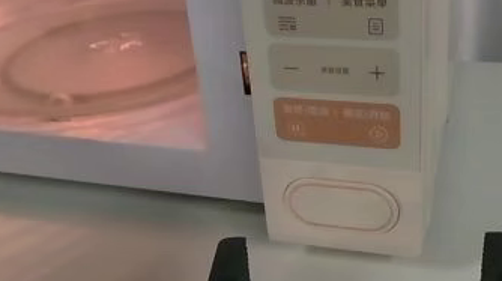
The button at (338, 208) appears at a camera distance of 29 centimetres.
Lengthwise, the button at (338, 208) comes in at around 6 centimetres.
